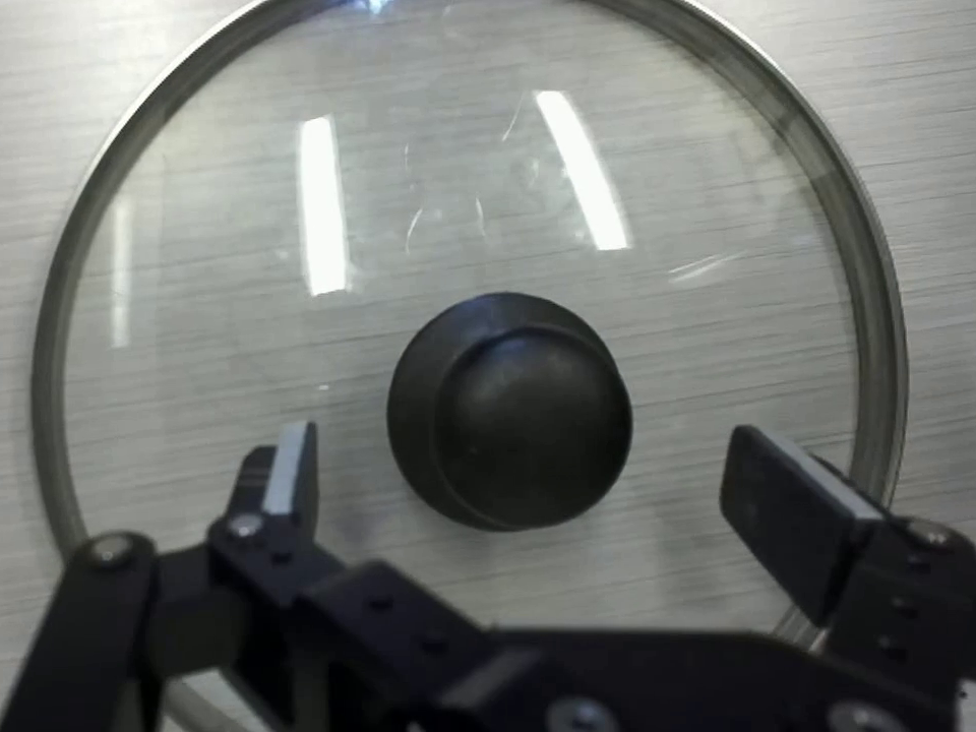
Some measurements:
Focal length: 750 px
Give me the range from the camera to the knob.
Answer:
Measured from the camera, the knob is 6.6 inches away.
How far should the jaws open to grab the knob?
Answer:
The knob has a width of 2.3 inches.
